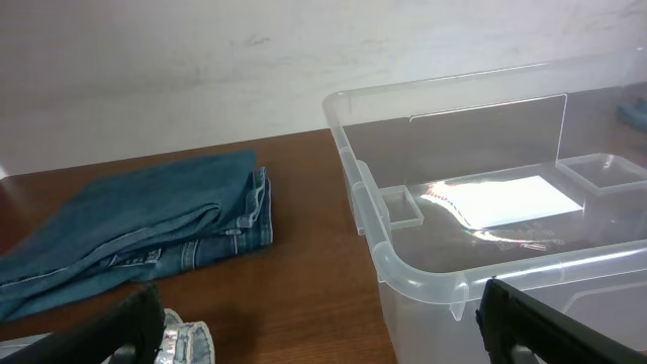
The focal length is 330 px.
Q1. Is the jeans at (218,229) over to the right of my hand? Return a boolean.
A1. False

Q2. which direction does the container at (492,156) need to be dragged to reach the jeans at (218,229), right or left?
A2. Left.

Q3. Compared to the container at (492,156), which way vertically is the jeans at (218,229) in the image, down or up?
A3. Down.

